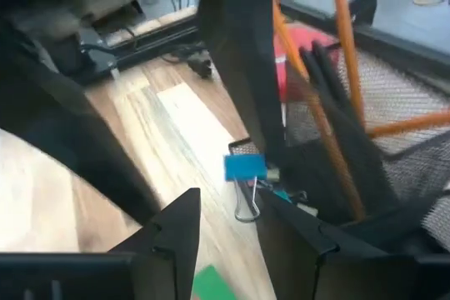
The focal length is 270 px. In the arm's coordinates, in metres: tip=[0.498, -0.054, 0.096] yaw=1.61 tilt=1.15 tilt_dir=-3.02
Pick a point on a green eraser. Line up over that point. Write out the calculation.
Green eraser: pixel (211, 287)
Where the gripper would land: (228, 197)
Error right in the image ~ -0.022 m
Error up in the image ~ 0.001 m
Image right, in the arm's axes = (cos(yaw), sin(yaw)) = (cos(1.61), sin(1.61)) = (-0.039, 0.999)
Image up, in the arm's axes = (-sin(yaw), cos(yaw)) = (-0.999, -0.039)
Move = error right * image right + error up * image up = -0.022 * (-0.039, 0.999) + 0.001 * (-0.999, -0.039) = (0.000, -0.022) m
Target = tip + move = (0.498, -0.054) + (0.000, -0.022) = (0.498, -0.076) m
Length of the move = sqrt(0.000**2 + (-0.022)**2) = 0.022 m
Lined up to begin with (within 0.02 m)? 0.022 >= 0.02, so no
